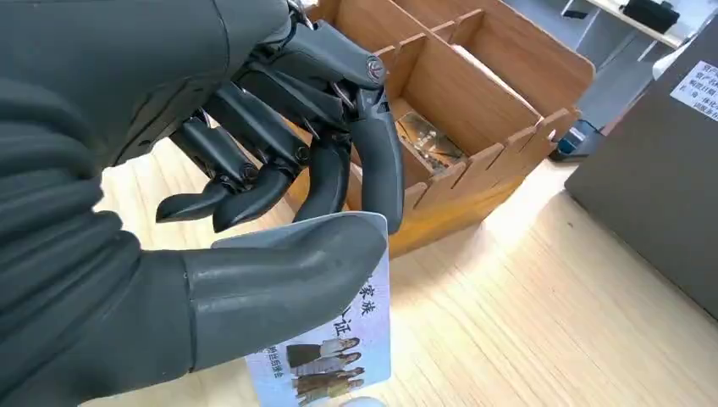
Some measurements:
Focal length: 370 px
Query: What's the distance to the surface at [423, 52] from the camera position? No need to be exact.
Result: 26 cm.
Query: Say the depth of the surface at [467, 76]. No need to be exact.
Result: 24 cm.
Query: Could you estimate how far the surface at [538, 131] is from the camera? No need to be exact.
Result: 21 cm.
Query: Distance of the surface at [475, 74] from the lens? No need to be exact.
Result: 24 cm.
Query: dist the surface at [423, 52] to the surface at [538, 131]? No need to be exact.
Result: 10 cm.
